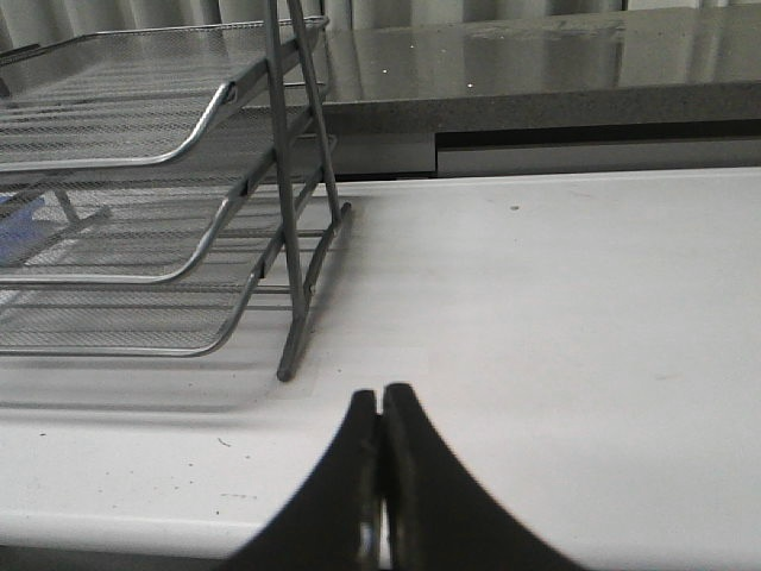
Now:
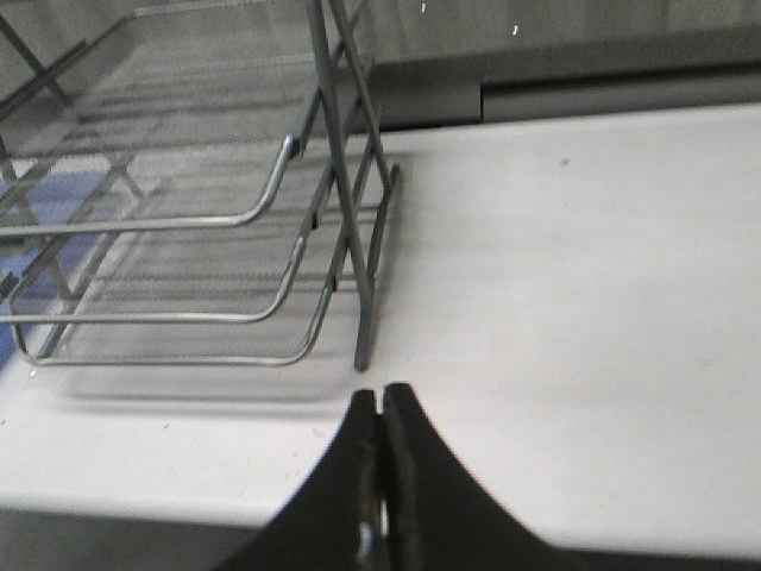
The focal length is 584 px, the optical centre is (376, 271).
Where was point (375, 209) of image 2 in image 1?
[320, 233]
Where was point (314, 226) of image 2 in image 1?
[244, 193]
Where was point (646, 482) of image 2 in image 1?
[600, 496]
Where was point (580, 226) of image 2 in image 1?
[530, 259]
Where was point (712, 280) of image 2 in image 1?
[665, 307]
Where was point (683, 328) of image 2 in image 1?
[636, 348]
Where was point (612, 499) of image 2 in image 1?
[562, 513]
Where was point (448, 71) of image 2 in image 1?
[404, 120]
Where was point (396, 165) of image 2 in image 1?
[347, 204]
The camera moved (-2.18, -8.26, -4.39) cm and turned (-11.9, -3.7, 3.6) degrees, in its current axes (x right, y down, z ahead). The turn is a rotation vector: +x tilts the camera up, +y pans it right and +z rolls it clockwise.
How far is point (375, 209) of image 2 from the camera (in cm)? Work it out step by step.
Match in image 1: (320, 233)
Lens distortion: small
With the camera's turn undone = (320, 233) rotated by (11.9, 3.7, -3.6) degrees = (350, 111)
Parallax in y = 111 - 209 = -98 px
Pixels from centre = 111 - 271 = -160 px
Depth = (focal length * move down - pixels from centre * move ahead) / parallax = (584 * (-8.26) - (-160) * (-4.39)) / (-98) = (-4823.84 - 702.4) / (-98) = -5526.24 / (-98) = 56.4 cm
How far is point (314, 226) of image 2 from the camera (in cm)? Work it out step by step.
Match in image 1: (244, 193)
Lens distortion: small
With the camera's turn undone = (244, 193) rotated by (11.9, 3.7, -3.6) degrees = (269, 74)
Parallax in y = 74 - 226 = -152 px
Pixels from centre = 74 - 271 = -197 px
Depth = (focal length * move down - pixels from centre * move ahead) / parallax = (584 * (-8.26) - (-197) * (-4.39)) / (-152) = (-4823.84 - 864.83) / (-152) = -5688.67 / (-152) = 37.4 cm
